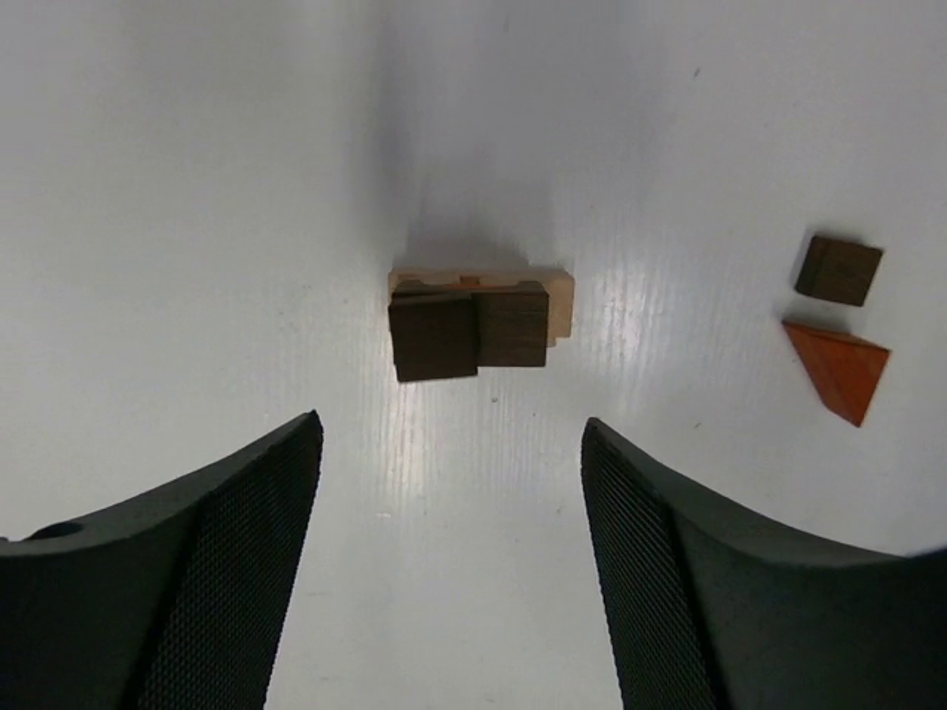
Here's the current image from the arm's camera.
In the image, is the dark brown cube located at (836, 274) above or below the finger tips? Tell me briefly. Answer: The dark brown cube located at (836, 274) appears above the finger tips in the image.
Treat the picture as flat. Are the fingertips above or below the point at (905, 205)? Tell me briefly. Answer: In the picture, the fingertips are below the point at (905, 205).
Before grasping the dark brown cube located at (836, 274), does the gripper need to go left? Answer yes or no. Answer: no
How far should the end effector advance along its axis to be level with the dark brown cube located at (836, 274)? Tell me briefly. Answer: Close to 13.0 cm.
